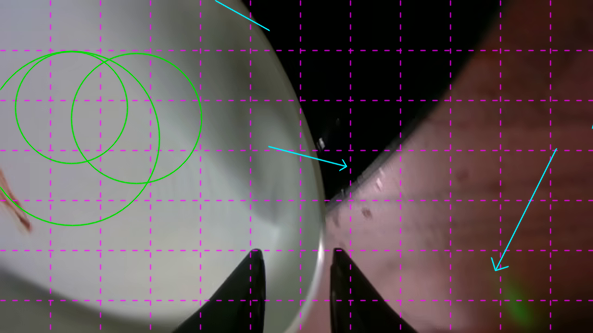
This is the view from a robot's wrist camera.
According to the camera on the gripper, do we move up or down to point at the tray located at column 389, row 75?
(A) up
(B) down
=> (A) up
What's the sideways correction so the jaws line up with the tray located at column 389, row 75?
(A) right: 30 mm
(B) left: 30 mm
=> (A) right: 30 mm
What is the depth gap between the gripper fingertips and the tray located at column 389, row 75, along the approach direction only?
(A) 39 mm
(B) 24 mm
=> (B) 24 mm
